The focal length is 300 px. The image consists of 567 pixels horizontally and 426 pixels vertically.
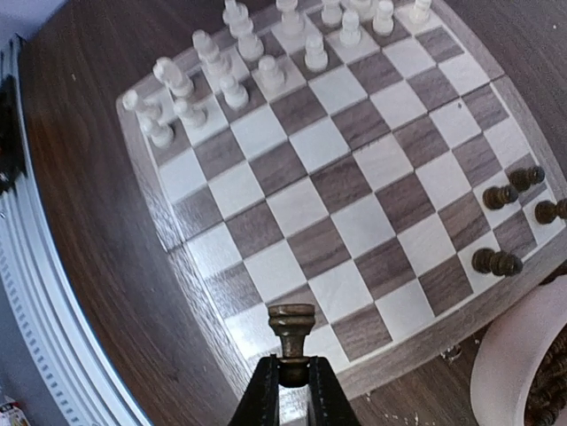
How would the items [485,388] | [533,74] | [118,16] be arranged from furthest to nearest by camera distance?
[118,16] > [533,74] > [485,388]

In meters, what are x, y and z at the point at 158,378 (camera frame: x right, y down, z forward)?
(-0.110, 0.143, 0.212)

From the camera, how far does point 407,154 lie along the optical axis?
0.587 ft

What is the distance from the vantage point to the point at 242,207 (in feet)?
0.62

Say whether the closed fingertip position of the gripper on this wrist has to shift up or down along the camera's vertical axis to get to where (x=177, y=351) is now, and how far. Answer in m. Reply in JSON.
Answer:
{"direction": "down", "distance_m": 0.059}

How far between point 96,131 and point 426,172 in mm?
292

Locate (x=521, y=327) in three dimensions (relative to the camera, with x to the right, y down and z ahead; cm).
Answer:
(15.8, 7.9, 15.0)

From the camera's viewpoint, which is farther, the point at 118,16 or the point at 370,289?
the point at 118,16

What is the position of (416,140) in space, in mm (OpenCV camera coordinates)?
(83, -45, 179)

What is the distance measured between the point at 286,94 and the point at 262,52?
43 mm

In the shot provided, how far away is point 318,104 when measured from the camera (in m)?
0.19

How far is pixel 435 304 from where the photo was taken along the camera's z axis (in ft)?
0.55

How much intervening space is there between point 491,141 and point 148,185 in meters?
0.25

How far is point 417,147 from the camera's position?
17.8 cm

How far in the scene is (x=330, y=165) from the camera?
0.19 m

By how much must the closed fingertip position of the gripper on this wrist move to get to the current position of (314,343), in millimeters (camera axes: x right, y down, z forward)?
(15, 29, 83)

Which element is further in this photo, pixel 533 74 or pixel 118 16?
pixel 118 16

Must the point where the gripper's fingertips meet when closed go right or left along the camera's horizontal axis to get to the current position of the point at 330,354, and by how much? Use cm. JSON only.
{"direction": "right", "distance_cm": 2.5}

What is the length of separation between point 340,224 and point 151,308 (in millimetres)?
164

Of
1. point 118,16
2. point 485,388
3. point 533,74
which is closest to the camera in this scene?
point 485,388

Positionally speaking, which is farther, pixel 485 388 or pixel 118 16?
pixel 118 16

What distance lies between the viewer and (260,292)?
0.601ft

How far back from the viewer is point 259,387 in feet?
0.23

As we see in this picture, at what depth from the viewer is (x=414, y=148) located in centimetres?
17.9

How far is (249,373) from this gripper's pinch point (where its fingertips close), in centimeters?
10.5

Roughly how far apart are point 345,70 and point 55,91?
1.105 ft

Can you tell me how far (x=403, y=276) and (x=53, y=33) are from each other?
0.52 meters
